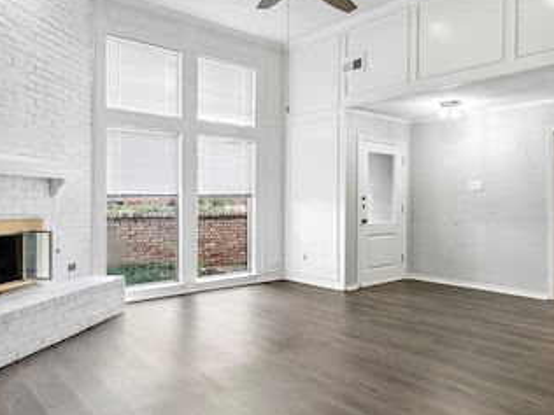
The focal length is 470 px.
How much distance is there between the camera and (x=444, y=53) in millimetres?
4752

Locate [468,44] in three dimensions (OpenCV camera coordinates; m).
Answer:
(1.98, -1.68, 4.48)

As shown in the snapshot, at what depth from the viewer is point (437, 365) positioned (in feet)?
10.9

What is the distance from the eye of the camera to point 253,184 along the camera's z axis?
708cm

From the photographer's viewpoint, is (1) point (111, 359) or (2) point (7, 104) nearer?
(1) point (111, 359)

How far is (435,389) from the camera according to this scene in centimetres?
288

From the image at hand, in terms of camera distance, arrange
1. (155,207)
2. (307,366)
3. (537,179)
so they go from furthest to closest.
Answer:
(155,207), (537,179), (307,366)

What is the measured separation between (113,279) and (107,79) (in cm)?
242

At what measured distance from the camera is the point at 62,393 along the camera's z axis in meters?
3.32

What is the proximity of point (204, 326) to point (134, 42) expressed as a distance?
3665 mm

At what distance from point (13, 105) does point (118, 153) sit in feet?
4.75

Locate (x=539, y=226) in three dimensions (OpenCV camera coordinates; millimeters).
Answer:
(3291, 246, 5310)

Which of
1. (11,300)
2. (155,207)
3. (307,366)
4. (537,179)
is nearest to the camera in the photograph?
(307,366)

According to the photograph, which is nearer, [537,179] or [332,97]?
[537,179]

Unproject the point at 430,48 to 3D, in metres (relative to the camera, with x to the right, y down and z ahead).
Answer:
(1.71, -1.77, 4.91)

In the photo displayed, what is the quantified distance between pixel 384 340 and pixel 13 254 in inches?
133

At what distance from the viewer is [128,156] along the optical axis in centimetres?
622

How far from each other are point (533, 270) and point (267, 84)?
15.1 ft

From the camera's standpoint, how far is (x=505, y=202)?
5.70m

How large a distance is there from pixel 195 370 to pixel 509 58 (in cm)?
384

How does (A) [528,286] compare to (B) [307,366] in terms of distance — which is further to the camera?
(A) [528,286]

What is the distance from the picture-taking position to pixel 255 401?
293 cm

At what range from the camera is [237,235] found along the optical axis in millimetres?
7042
